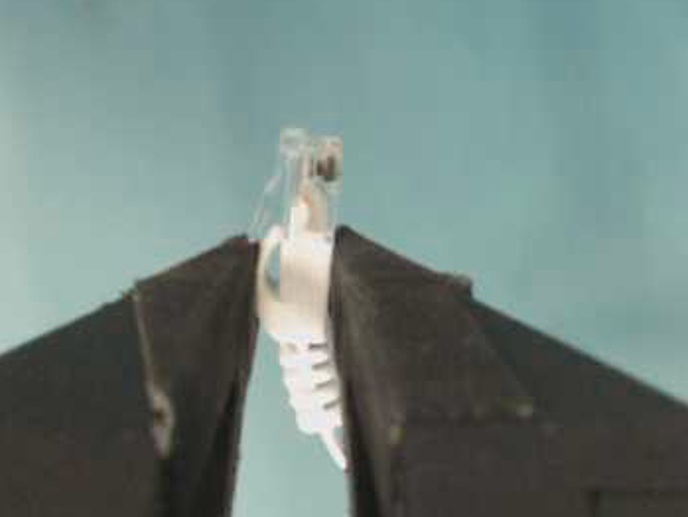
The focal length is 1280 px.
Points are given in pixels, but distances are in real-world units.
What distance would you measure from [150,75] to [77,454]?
0.155m

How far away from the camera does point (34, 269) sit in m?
0.246

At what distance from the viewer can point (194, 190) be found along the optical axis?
0.234m

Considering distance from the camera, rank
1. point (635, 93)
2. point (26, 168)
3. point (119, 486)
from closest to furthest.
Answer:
point (119, 486), point (635, 93), point (26, 168)

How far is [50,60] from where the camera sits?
23.1cm

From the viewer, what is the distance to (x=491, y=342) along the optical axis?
104mm

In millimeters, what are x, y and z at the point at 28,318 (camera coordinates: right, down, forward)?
(-61, 12, 248)

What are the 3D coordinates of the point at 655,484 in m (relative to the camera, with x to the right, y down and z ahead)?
(0.019, 0.014, 0.080)

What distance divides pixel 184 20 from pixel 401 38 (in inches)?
1.52

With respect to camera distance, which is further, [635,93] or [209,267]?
[635,93]

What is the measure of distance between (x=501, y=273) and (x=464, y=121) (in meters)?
0.028

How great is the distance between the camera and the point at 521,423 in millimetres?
88

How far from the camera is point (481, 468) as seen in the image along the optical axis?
82mm

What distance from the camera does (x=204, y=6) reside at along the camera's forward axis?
0.222 meters

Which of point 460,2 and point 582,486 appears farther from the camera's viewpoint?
point 460,2

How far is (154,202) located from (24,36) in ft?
0.125

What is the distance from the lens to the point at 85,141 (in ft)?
0.770

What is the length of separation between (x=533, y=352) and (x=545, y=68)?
0.119 meters

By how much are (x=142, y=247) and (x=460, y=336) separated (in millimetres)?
143

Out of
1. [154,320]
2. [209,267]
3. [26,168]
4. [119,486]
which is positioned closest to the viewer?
[119,486]

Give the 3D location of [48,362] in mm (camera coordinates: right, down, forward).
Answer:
(-22, 8, 97)

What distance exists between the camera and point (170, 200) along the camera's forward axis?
0.773 ft

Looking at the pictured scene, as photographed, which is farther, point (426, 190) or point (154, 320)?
point (426, 190)
